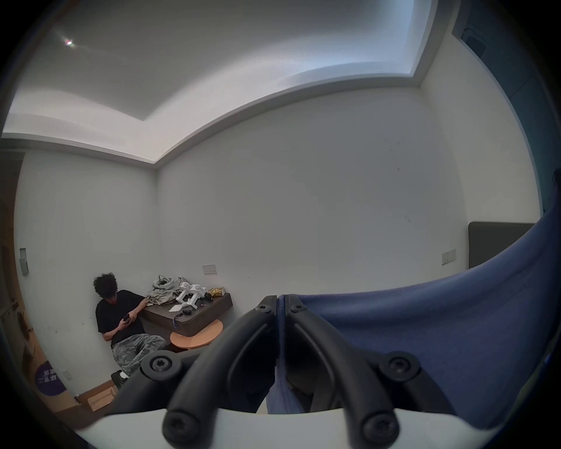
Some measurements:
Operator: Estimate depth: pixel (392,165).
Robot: Approx. 1027 millimeters
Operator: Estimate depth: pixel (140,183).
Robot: Approx. 1523 millimeters
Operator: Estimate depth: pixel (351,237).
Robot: Approx. 1139 millimeters
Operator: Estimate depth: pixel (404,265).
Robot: Approx. 1015 millimeters
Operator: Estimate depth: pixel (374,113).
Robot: Approx. 1035 millimeters
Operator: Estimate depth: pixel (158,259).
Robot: Approx. 1625 millimeters
